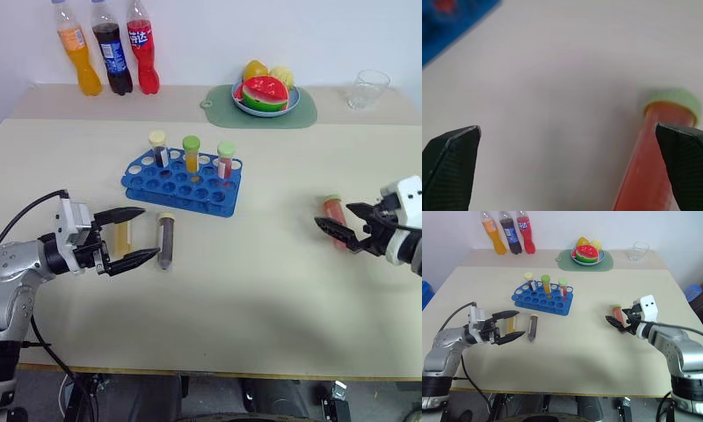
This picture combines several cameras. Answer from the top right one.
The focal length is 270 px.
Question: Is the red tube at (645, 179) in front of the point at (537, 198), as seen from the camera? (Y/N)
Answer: Y

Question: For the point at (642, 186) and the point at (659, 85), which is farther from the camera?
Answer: the point at (659, 85)

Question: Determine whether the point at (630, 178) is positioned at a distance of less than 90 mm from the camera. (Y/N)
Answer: N

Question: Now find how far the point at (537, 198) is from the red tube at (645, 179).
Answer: 67 mm

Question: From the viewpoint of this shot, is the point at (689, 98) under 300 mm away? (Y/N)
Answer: Y

